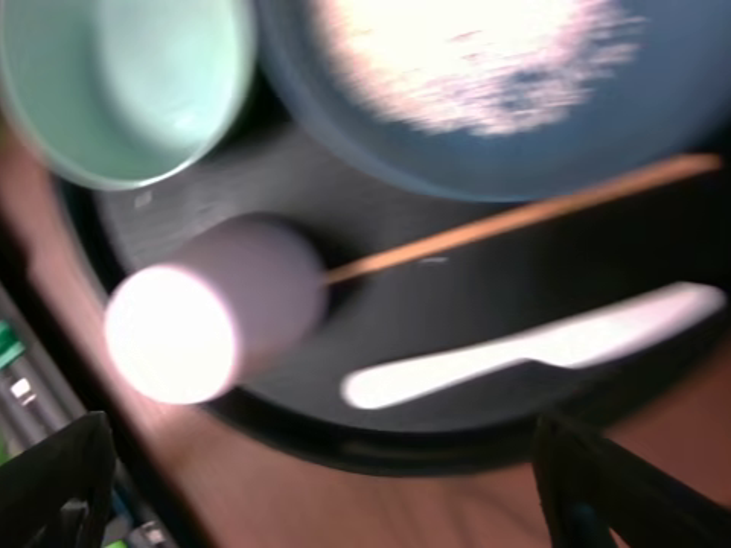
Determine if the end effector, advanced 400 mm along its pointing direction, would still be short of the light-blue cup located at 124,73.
No
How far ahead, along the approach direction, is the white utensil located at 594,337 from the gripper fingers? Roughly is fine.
133 mm
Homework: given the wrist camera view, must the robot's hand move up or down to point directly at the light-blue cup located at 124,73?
Up
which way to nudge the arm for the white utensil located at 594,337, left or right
Right
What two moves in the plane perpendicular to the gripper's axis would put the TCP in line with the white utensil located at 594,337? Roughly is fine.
130 mm right, 57 mm down
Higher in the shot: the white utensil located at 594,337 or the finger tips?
The white utensil located at 594,337
